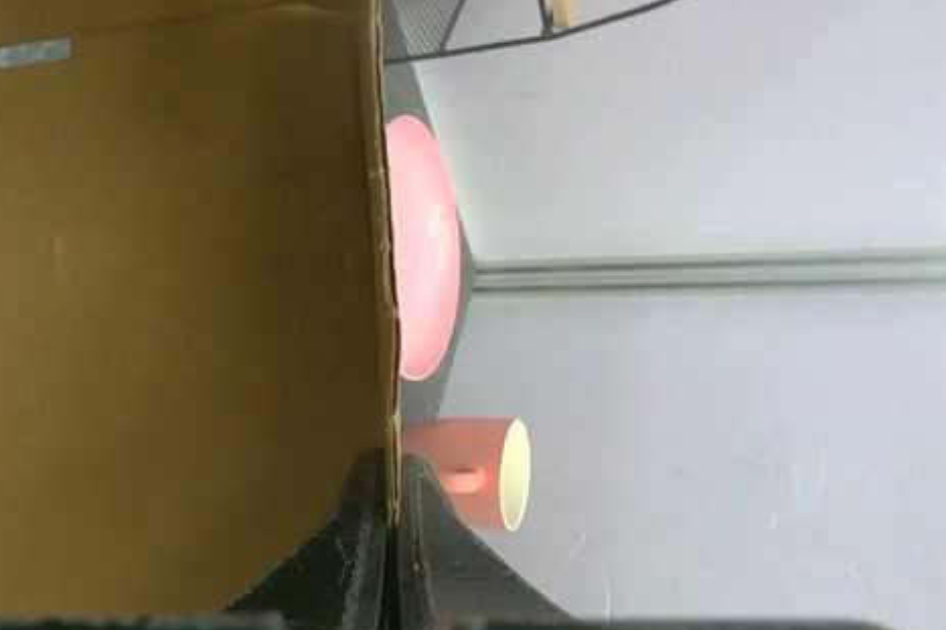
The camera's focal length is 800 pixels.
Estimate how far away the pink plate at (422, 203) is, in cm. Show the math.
Real size ≈ 19.2 cm
Edge pixels: (419, 121), (433, 370)
Size in the image = √((433 - 419)² + (370 - 121)²) = 249 px
Depth = focal length · real size / size in the image = 800 · 19.2 / 249 = 61.7 cm
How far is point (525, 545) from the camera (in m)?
0.660
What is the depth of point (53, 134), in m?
0.180
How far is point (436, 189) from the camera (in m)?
0.655
